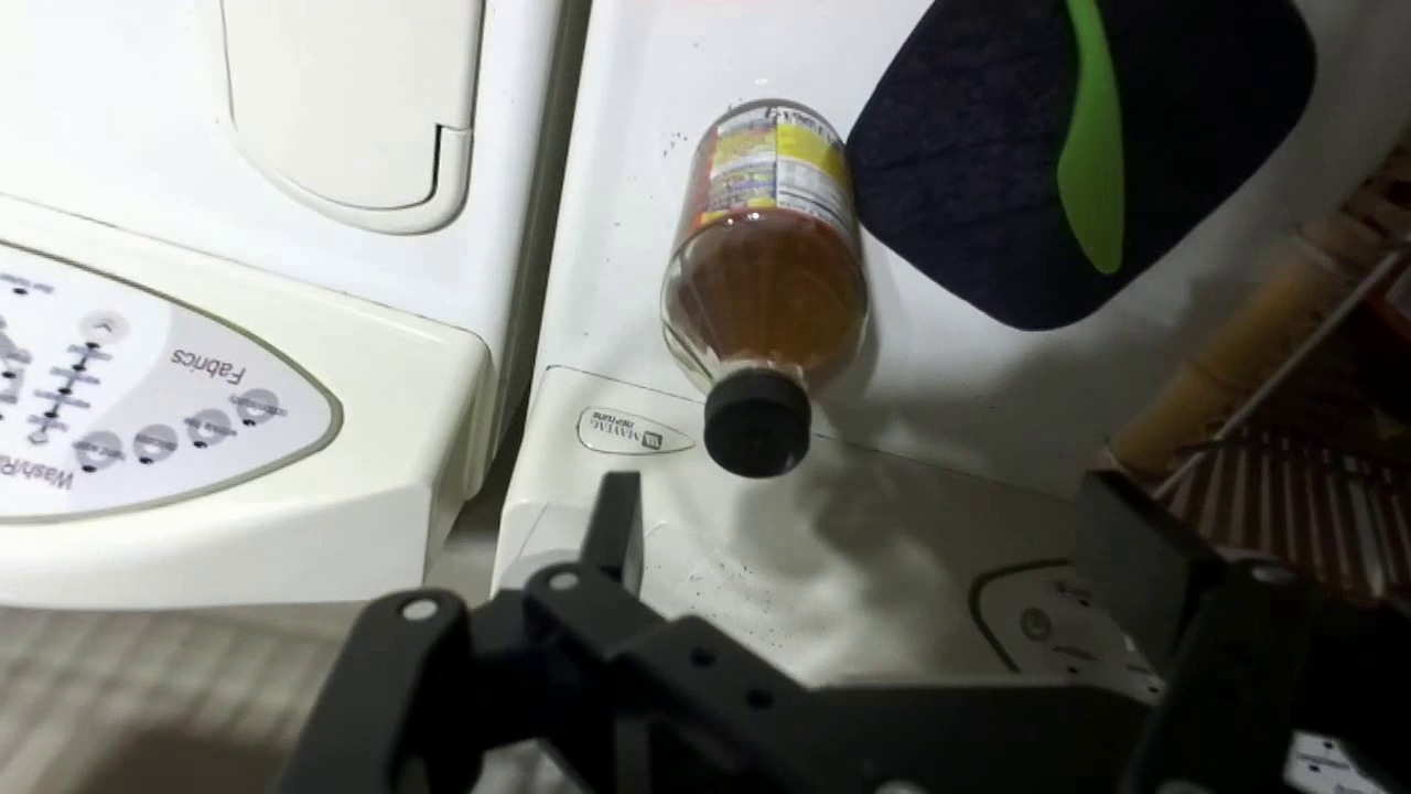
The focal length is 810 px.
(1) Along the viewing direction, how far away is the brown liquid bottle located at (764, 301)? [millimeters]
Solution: 258 mm
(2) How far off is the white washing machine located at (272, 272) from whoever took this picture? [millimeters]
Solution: 439 mm
